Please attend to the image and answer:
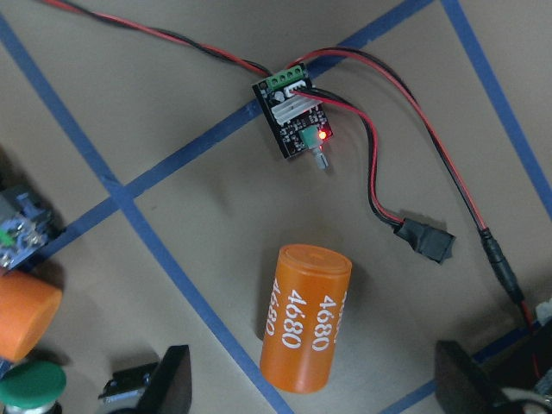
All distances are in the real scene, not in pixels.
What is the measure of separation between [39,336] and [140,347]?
0.208 ft

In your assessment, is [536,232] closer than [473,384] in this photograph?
No

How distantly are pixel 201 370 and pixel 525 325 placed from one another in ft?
0.772

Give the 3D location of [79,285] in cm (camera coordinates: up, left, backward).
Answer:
(-5.2, 13.4, -27.0)

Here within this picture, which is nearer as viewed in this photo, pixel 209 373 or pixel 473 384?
pixel 473 384

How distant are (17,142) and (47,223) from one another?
54mm

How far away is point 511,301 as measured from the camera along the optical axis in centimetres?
28.6

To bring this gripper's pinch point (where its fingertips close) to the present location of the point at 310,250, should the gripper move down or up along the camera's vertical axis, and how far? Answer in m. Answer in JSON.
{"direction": "up", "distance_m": 0.030}

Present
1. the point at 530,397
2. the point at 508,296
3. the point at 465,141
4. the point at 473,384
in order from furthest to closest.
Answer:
the point at 508,296 > the point at 465,141 > the point at 530,397 > the point at 473,384

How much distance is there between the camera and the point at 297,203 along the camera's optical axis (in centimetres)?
26.5

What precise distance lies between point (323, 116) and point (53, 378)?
0.244 m

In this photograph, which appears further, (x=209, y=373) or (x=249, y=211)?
(x=209, y=373)

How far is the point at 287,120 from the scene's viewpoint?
0.799 ft

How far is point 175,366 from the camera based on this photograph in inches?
5.05

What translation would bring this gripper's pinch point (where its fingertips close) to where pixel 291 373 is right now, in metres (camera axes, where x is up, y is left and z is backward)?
(-0.042, 0.004, -0.082)

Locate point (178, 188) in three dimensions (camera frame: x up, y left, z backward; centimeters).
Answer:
(1.3, 6.5, -25.9)

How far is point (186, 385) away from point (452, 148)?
0.216 meters

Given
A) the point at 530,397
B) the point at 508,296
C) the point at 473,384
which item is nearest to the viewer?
the point at 473,384

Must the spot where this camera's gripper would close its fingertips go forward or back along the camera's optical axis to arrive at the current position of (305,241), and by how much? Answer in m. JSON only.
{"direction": "forward", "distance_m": 0.111}

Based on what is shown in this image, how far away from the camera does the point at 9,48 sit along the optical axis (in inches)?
9.38

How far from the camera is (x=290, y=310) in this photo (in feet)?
0.773

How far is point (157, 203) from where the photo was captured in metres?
0.260

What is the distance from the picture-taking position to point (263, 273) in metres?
0.274

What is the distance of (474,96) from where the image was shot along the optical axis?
257mm

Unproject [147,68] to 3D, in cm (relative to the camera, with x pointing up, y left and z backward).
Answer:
(8.6, 8.0, -24.4)

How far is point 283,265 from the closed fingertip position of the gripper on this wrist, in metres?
0.083

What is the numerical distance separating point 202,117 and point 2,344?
6.91 inches
